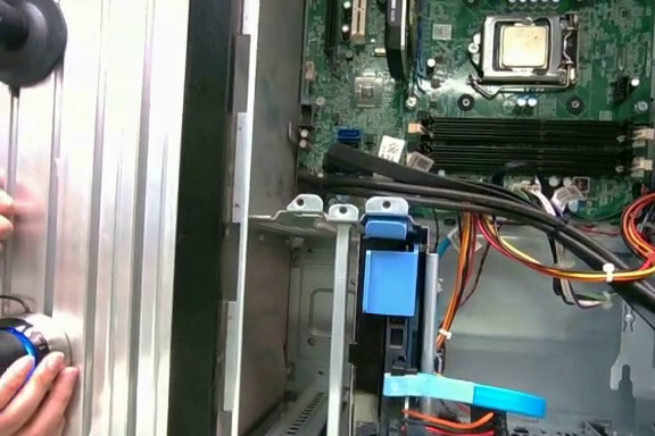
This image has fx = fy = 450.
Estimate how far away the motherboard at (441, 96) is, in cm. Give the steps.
Physical size ≈ 24.5 cm
Edge pixels: (302, 92), (650, 104)
Size in pixels = √((650 − 302)² + (104 − 92)²) = 348 px
Distance from the camera = focal length × physical size ÷ size in pixels = 450 × 24.5 ÷ 348 = 31.7 cm
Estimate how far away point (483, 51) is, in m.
0.317
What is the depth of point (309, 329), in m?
0.345
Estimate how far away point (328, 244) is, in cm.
34.4
